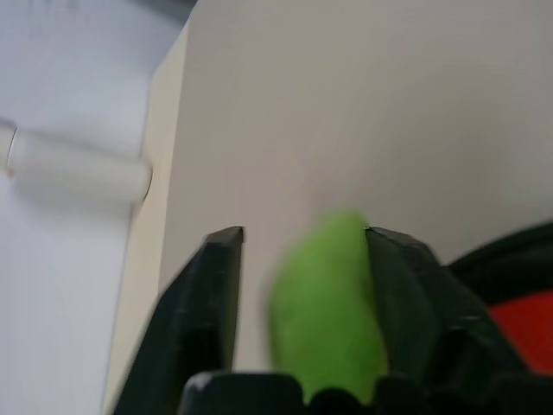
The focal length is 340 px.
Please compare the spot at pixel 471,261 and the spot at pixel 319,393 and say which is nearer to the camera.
The spot at pixel 319,393

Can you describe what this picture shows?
A blurry close-up shows black gripper fingers around a soft-looking lime green object in front of a plain pale surface, with a white cylindrical piece on the left and a bit of red and black at the right.

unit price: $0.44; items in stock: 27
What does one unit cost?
$0.44

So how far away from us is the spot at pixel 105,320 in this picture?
About 52.5 cm

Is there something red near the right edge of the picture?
Yes, there is.

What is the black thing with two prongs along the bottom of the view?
It looks like the robot's gripper, with its two dark fingers pointing into the scene.

